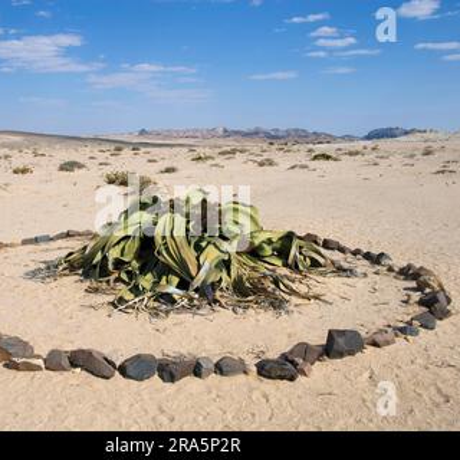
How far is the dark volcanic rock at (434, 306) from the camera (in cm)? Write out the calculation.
Edge pixels: (418, 302), (451, 302)
Physical size ≈ 24.6 cm
Apparent size = 451 - 418 = 33 px
Focal length ≈ 600 px
Distance = focal length * physical size / apparent size = 600 * 24.6 / 33 = 447.3 cm
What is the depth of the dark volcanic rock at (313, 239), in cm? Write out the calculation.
Edge pixels: (303, 234), (322, 242)
Physical size ≈ 22.1 cm
Apparent size = sqrt((322 - 303)^2 + (242 - 234)^2) = 21 px
Distance = focal length * physical size / apparent size = 600 * 22.1 / 21 = 631.4 cm
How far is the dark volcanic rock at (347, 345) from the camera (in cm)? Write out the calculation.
Edge pixels: (325, 343), (365, 343)
Physical size ≈ 25.0 cm
Apparent size = 365 - 325 = 40 px
Distance = focal length * physical size / apparent size = 600 * 25.0 / 40 = 375.0 cm
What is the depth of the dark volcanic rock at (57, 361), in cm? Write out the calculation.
Edge pixels: (43, 360), (69, 360)
Physical size ≈ 15.5 cm
Apparent size = 69 - 43 = 26 px
Distance = focal length * physical size / apparent size = 600 * 15.5 / 26 = 357.7 cm
